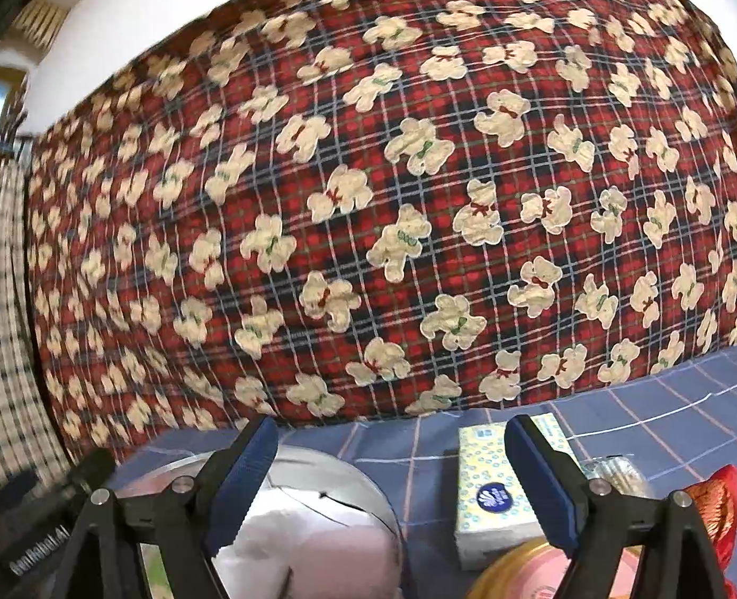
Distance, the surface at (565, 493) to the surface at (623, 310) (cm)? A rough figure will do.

About 41 cm.

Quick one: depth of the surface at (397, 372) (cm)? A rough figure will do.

About 39 cm.

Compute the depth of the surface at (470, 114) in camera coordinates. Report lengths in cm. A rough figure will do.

About 32 cm.

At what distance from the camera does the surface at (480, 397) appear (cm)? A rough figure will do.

About 40 cm.

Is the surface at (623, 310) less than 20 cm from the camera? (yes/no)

No.

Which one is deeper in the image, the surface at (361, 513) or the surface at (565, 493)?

The surface at (361, 513).

